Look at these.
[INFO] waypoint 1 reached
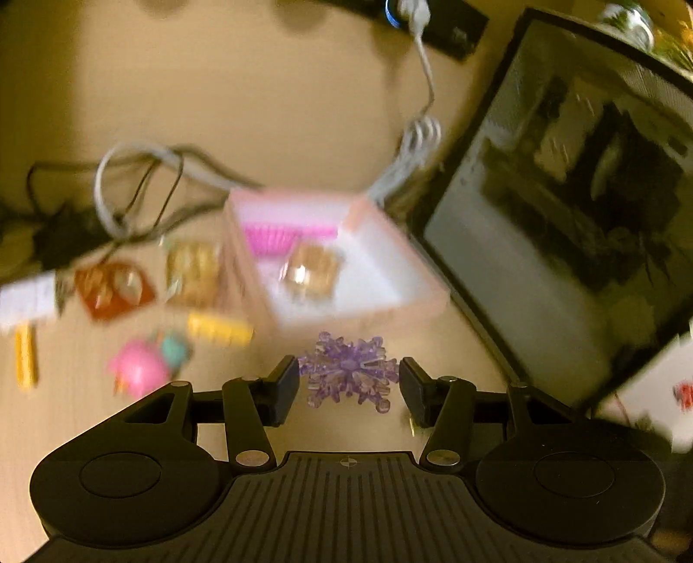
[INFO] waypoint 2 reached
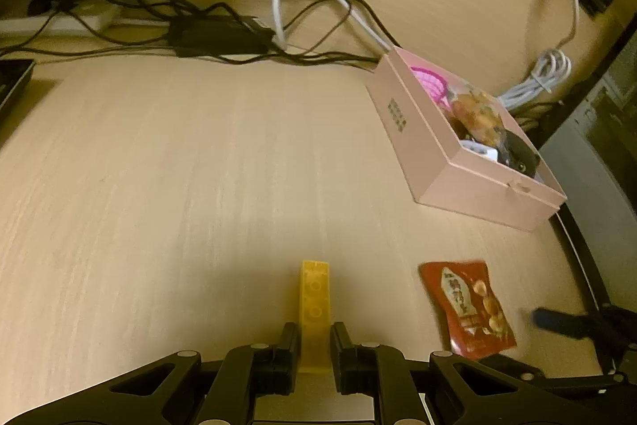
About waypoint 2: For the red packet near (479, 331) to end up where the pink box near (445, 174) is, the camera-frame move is 1 centimeter to the left, 12 centimeters up and 4 centimeters forward.
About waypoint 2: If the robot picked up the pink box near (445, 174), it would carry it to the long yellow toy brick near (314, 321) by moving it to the left in the frame.
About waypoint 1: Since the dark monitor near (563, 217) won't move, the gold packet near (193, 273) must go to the right in the image to meet it.
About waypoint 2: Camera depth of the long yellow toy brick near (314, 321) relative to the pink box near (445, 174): closer.
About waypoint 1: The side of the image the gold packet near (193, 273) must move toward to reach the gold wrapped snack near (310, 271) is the right.
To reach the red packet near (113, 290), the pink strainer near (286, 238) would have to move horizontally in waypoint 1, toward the left.
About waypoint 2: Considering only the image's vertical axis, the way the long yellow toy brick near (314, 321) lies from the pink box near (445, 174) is down.
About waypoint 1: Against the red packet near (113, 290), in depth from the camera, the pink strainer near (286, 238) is farther.
